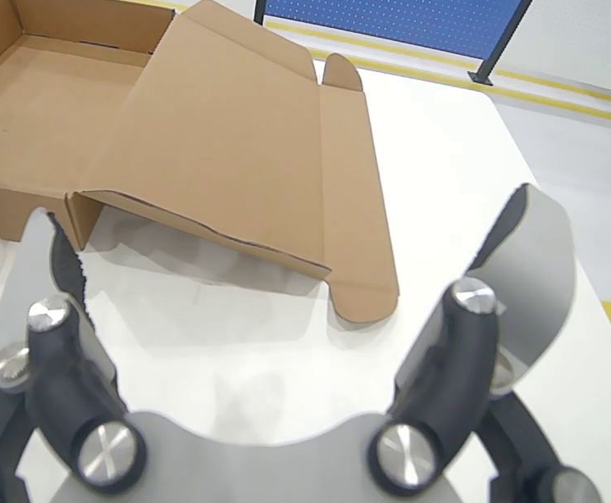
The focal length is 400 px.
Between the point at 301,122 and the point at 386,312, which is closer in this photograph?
the point at 386,312

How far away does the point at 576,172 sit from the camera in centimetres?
199.7

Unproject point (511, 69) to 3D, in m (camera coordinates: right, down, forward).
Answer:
(1.327, -1.159, 2.477)

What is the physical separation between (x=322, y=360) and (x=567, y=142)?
2414mm

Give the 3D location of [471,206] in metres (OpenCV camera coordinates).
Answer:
(0.180, -0.049, 0.441)

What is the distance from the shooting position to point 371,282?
1.140 ft

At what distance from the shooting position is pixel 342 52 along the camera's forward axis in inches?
88.62

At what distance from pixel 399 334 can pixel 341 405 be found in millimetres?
77

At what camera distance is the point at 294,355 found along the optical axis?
0.299 m

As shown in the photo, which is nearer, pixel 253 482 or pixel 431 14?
pixel 253 482

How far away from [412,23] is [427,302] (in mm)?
2430

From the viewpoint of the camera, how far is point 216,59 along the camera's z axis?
0.415m

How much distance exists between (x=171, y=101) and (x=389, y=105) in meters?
0.307

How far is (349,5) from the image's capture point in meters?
2.166

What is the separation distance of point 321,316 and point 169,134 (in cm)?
19.7

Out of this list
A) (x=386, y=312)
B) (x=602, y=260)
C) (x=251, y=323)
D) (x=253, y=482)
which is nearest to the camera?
(x=253, y=482)

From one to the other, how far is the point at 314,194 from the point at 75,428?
325 mm

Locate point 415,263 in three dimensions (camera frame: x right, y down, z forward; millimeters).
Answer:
(100, 10, 377)

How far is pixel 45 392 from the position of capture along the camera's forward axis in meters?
0.065

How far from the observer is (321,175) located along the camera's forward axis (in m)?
0.400

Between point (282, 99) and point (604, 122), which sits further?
point (604, 122)

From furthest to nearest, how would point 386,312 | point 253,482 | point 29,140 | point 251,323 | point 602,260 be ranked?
point 602,260
point 29,140
point 386,312
point 251,323
point 253,482

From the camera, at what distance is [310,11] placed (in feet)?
7.200
